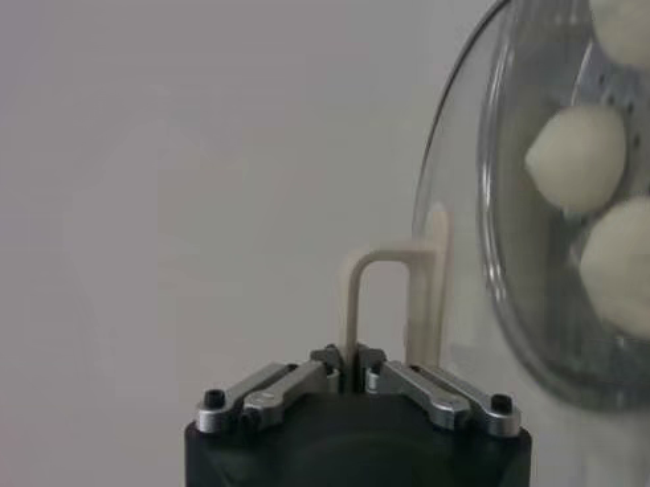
* **Distance (the handle @ x=396, y=294, pixel x=250, y=331):** 19.6 centimetres
* **lens-to-handle @ x=396, y=294 distance:** 55.5 centimetres
* **estimated depth of pixel x=250, y=331:** 57.2 centimetres
* **pixel x=148, y=168 distance to camera:** 56.4 centimetres
* **depth reading for pixel x=287, y=76:** 54.2 centimetres
* **camera range to pixel x=269, y=356:** 57.4 centimetres
* **d(pixel x=339, y=125, pixel x=148, y=168):** 25.1 centimetres
